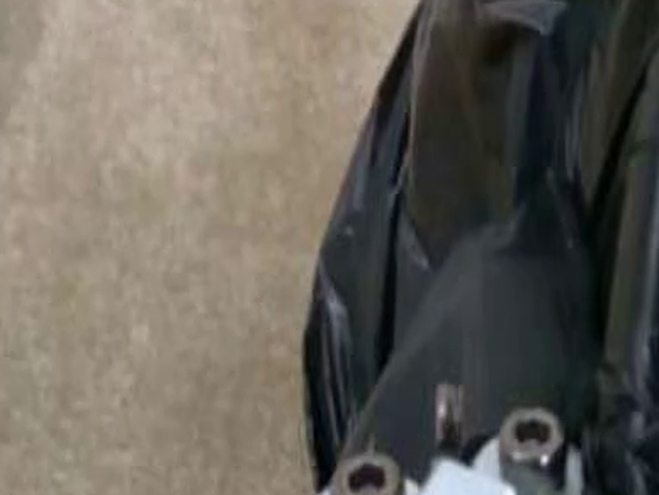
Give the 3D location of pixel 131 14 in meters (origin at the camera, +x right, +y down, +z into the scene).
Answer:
(-0.145, -0.132, 0.668)

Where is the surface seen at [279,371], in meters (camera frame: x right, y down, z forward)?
(-0.030, 0.060, 0.555)

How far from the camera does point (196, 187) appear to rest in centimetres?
60.8

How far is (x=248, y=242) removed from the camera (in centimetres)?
59.3

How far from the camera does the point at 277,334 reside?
0.566 meters

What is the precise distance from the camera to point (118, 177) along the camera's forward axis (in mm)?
607

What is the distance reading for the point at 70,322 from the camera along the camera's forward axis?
1.840 ft

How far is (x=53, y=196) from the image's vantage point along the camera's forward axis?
1.958ft

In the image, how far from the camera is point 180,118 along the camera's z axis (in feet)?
2.073

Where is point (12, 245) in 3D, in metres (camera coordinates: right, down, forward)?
(-0.197, -0.001, 0.579)

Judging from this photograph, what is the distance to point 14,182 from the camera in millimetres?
598

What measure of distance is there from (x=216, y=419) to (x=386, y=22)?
0.288m

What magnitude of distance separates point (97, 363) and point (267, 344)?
4.00 inches

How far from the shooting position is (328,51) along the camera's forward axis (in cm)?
67.2
